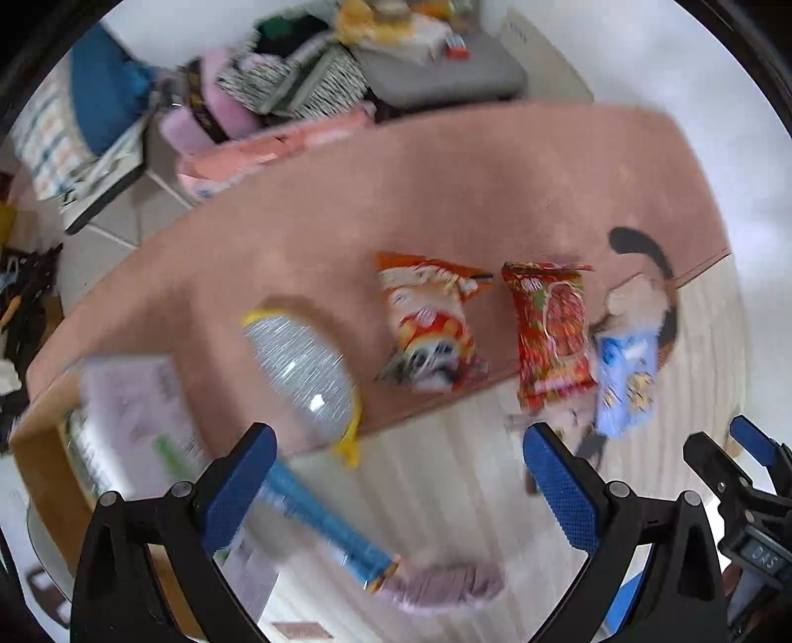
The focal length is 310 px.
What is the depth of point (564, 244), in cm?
22.3
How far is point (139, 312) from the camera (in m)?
0.209
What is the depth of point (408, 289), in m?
0.196
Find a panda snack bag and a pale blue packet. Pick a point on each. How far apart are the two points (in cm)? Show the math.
Panda snack bag: at (424, 291), depth ≈ 19.6 cm
Pale blue packet: at (628, 353), depth ≈ 19.9 cm
Gap across the image ≈ 17.9 cm
Depth gap = 19.9 - 19.6 = 0.3 cm
Straight-line distance = √(gap across the image² + depth gap²) = √(17.9² + 0.3²) = 17.9 cm
